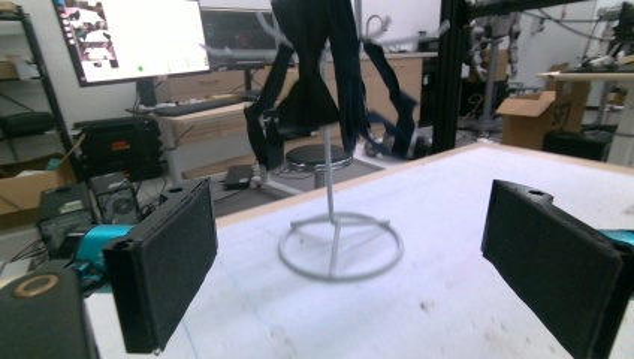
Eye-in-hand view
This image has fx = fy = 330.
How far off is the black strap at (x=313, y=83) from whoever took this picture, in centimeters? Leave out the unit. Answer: 24
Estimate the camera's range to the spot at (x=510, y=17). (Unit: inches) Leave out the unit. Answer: 123
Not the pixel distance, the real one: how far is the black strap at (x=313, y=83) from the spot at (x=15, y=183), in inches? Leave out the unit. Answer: 90
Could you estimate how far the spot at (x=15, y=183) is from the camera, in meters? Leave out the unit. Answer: 1.79
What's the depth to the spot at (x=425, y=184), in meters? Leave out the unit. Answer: 0.52
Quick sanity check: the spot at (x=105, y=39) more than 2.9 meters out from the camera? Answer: nope
